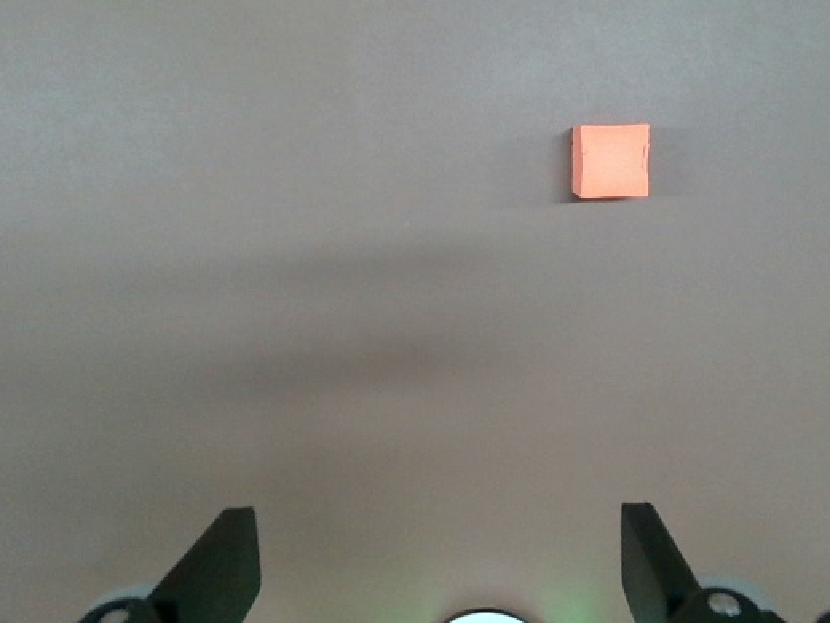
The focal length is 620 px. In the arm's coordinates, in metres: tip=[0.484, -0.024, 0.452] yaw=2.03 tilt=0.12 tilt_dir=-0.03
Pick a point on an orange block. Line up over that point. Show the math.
Orange block: pixel (610, 154)
Where the gripper would land: (490, 248)
Gap right in the image ≈ 0.107 m
Gap up in the image ≈ 0.091 m
Image right, in the arm's axes = (cos(yaw), sin(yaw)) = (cos(2.03), sin(2.03)) = (-0.443, 0.896)
Image up, in the arm's axes = (-sin(yaw), cos(yaw)) = (-0.896, -0.443)
Move = gap right · image right + gap up · image up = 0.107 · (-0.443, 0.896) + 0.091 · (-0.896, -0.443) = (-0.129, 0.056) m
New position = tip + move = (0.484, -0.024) + (-0.129, 0.056) = (0.355, 0.032) m
Length of the move = √((-0.129)² + 0.056²) = 0.141 m
Lined up before the move (within 0.02 m)? 0.141 ≥ 0.02, so no
